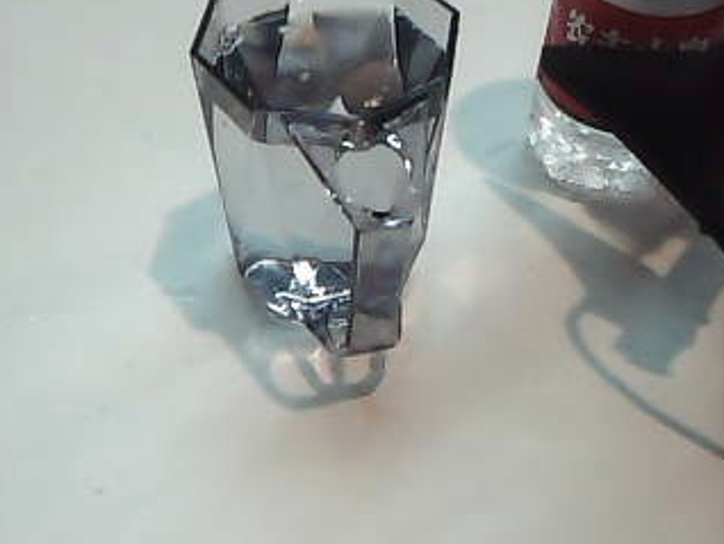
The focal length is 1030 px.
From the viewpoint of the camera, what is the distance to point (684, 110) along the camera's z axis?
35.4 cm

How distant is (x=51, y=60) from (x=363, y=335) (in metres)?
0.220

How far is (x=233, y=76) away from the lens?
326mm

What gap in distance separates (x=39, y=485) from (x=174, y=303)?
0.277 feet

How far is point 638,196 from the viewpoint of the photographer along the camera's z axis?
41.8 centimetres

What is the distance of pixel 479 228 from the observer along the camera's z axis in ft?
1.335

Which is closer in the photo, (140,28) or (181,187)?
(181,187)

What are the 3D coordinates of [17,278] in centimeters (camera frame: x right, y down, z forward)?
(-12.9, 0.2, 37.9)

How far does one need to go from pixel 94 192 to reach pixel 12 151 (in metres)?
0.045

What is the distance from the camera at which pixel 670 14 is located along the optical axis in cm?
35.2

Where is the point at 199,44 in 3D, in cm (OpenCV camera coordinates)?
(-4.8, -6.7, 30.6)

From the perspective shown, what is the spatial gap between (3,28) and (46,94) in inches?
2.23

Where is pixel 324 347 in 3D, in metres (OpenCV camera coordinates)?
(-0.013, 0.027, 0.364)

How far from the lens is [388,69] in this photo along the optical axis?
34.4cm

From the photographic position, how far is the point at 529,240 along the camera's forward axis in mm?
403

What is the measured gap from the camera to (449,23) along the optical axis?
31.8cm

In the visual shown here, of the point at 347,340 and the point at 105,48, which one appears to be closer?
the point at 347,340

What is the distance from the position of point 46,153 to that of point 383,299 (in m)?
0.178

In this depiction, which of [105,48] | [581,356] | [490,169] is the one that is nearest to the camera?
[581,356]

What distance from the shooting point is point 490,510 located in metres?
0.324

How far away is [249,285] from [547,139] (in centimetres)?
13.3

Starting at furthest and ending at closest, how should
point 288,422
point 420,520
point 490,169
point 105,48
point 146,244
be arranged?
1. point 105,48
2. point 490,169
3. point 146,244
4. point 288,422
5. point 420,520

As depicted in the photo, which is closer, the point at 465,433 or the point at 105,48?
the point at 465,433
